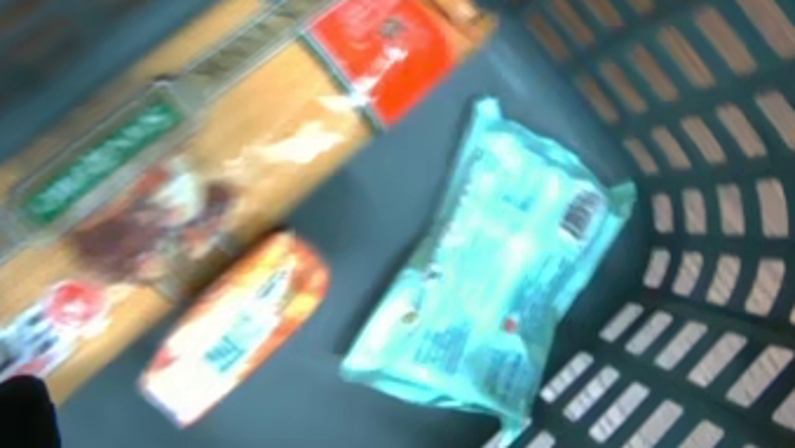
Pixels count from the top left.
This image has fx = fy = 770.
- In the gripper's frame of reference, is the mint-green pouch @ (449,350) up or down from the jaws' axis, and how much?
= Down by 13.6 centimeters
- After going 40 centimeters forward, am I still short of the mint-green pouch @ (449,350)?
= Nope
